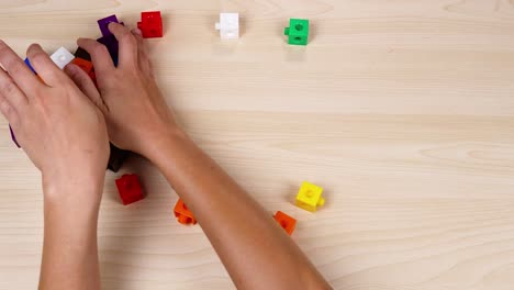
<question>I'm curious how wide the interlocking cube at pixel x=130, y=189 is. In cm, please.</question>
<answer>About 2.1 cm.</answer>
